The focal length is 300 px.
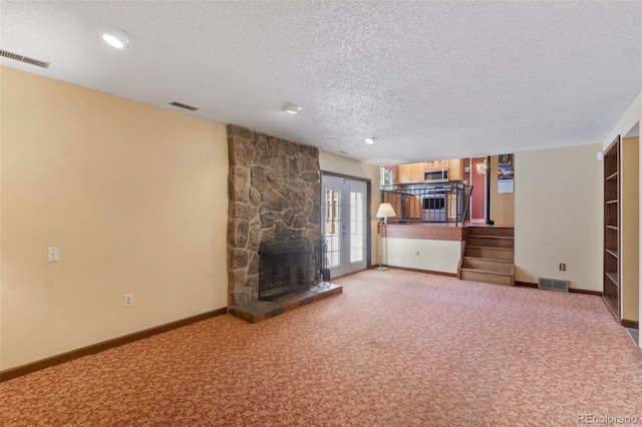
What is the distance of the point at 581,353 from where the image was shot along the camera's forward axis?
9.44 ft

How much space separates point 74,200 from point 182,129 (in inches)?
53.2

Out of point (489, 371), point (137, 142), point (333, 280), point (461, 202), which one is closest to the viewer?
point (489, 371)

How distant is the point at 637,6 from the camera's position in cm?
171

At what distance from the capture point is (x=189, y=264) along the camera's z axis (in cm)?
367

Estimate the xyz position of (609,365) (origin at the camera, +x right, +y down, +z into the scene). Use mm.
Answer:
(2531, 1334, 2641)

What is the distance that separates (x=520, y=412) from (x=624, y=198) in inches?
122

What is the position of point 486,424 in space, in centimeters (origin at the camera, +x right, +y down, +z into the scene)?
(105, 134, 191)

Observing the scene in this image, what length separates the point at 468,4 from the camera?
1708 mm

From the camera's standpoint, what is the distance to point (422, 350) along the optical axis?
2938 millimetres

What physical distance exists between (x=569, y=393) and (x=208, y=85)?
3.89 m

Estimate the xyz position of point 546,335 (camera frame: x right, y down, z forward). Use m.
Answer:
(2.48, 1.34, 3.31)

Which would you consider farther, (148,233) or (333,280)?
(333,280)

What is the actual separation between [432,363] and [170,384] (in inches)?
86.6

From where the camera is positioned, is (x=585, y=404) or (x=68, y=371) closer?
(x=585, y=404)

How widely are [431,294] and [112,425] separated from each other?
173 inches

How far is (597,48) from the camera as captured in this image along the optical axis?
2.15m

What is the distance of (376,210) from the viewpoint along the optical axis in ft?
23.8

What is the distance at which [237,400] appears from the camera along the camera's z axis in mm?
2148

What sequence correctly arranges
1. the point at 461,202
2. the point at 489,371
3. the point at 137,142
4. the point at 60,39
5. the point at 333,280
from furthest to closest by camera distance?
the point at 461,202
the point at 333,280
the point at 137,142
the point at 489,371
the point at 60,39

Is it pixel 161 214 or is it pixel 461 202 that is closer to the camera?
pixel 161 214

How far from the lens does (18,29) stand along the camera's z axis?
1.97m

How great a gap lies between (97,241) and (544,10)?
396 cm
